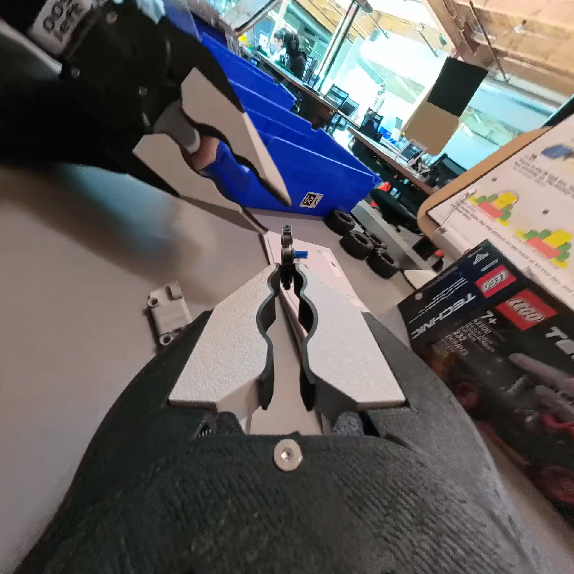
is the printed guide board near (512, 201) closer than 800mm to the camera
Yes.

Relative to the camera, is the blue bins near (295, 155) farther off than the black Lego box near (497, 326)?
Yes.

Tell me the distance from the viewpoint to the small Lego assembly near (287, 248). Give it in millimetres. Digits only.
163

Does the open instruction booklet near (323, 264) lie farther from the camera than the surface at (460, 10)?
No.

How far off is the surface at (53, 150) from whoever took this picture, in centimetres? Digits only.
22.0

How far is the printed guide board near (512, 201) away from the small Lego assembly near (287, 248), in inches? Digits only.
15.9

